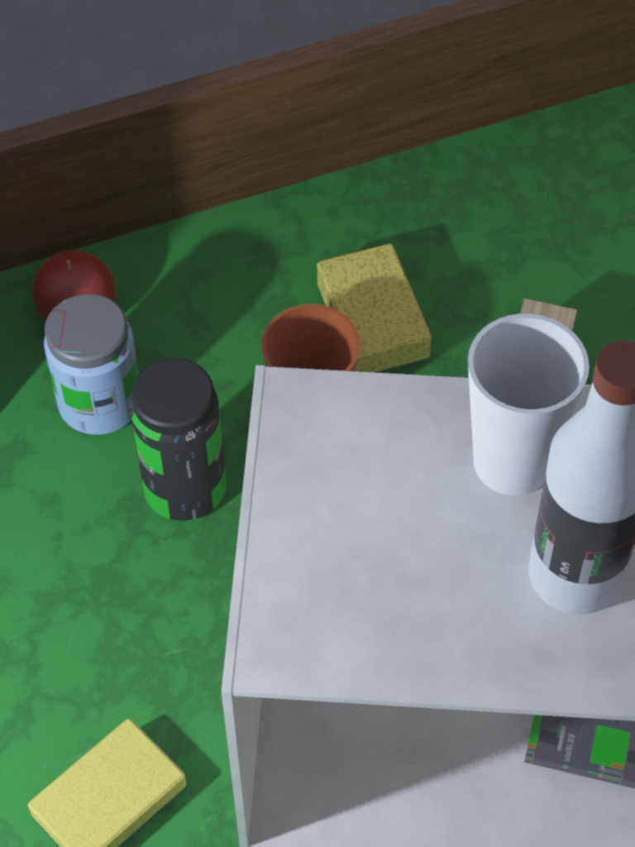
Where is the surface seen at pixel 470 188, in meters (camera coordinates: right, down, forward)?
(0.137, -0.212, 1.694)

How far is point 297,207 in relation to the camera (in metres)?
1.683

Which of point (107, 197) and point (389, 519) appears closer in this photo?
point (389, 519)

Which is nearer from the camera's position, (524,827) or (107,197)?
(524,827)

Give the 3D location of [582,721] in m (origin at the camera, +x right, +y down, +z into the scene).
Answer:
(0.197, 0.222, 1.397)

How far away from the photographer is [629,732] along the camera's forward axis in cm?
139.3

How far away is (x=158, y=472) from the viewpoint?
1.449 metres

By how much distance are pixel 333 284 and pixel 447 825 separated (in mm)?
473

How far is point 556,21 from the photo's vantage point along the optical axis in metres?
1.646

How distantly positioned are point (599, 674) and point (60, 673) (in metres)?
0.479

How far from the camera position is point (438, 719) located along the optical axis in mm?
1414

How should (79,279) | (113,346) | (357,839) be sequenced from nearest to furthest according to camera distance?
(357,839), (113,346), (79,279)

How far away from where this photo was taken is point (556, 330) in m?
1.137

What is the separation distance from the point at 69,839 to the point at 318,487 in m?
0.340

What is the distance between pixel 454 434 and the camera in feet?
4.029

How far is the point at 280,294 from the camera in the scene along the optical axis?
5.353 ft

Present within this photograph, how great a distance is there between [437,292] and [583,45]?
26.8 centimetres

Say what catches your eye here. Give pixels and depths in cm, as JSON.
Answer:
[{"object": "sponge", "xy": [109, 791], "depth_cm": 136.1}, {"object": "jar", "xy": [91, 362], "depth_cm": 146.7}]
